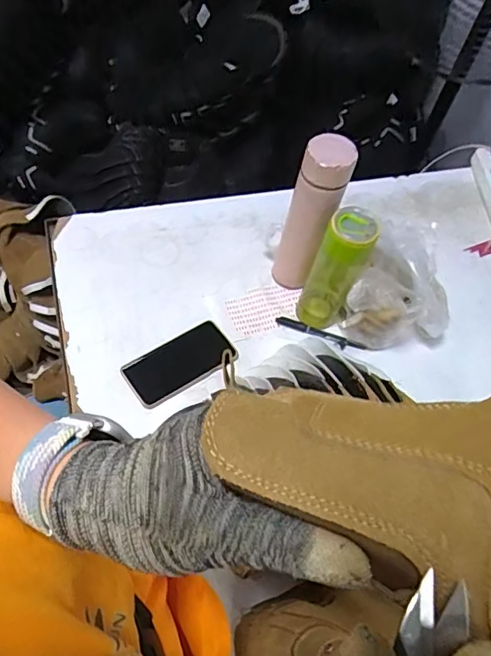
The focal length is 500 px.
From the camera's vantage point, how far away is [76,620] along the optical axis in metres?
0.222

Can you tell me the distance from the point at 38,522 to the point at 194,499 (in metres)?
0.093

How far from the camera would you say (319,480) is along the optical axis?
161 mm

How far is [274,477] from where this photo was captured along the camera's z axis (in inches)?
6.58

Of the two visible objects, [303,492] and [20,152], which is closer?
[303,492]

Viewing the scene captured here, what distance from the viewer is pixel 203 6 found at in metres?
1.654

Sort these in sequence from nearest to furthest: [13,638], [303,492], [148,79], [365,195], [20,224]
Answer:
[303,492]
[13,638]
[365,195]
[20,224]
[148,79]

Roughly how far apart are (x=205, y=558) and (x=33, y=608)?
0.309ft

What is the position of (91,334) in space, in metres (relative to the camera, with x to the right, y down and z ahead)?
(-0.237, 0.011, 0.752)

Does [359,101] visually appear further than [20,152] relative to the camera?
Yes

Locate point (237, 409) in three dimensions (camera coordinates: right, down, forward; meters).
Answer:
(-0.003, 0.031, 0.186)

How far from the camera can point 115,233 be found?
889mm

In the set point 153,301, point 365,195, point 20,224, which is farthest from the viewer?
point 20,224

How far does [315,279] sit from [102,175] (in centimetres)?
92.3

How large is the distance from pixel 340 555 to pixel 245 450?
1.85 inches

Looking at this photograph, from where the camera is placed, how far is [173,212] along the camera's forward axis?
0.927 meters

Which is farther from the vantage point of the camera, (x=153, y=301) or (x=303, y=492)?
(x=153, y=301)

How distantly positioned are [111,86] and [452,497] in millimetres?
1740

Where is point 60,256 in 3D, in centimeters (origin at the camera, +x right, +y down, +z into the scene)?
(-31.3, -11.8, 83.7)

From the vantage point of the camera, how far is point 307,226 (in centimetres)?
75.6

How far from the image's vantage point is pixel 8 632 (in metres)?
0.184

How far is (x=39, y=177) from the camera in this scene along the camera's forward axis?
1.582 metres

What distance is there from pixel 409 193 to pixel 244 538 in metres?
0.965
